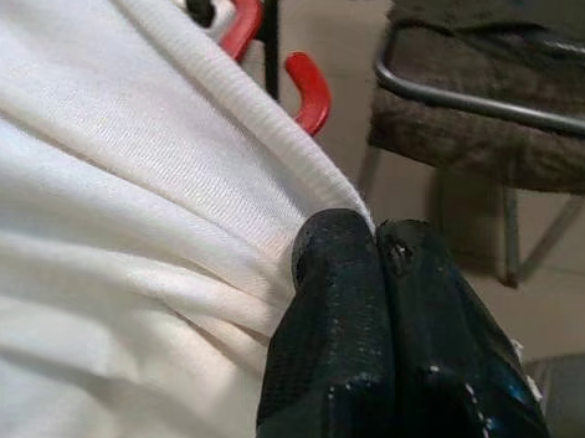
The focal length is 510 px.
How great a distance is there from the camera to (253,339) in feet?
0.344

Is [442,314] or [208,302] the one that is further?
[208,302]

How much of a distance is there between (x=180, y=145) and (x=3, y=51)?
4.4 centimetres

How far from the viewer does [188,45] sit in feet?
0.339

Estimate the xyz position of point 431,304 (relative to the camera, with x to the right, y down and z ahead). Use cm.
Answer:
(1.9, 1.2, 6.8)

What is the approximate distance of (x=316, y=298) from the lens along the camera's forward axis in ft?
0.226

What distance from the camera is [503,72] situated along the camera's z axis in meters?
0.794

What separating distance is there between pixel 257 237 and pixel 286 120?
24 mm

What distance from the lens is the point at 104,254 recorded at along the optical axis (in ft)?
0.348

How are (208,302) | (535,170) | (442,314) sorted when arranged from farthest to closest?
(535,170)
(208,302)
(442,314)

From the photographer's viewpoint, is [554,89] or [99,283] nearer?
[99,283]

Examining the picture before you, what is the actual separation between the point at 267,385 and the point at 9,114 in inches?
3.10

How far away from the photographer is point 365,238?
0.084 metres

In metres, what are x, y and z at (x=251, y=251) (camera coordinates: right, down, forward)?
(-0.008, 0.006, 0.102)

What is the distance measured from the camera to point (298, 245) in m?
0.086

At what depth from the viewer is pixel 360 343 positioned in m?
0.062

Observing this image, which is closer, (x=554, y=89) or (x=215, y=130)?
(x=215, y=130)

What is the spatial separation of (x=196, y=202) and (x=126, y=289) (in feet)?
0.080

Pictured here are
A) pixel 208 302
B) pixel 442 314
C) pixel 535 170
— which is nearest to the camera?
pixel 442 314

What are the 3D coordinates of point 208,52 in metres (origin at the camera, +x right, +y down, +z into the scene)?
(-0.017, -0.035, 0.103)

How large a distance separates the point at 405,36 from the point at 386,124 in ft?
0.554

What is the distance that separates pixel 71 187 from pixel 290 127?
0.145 feet

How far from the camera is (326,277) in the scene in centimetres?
7.1
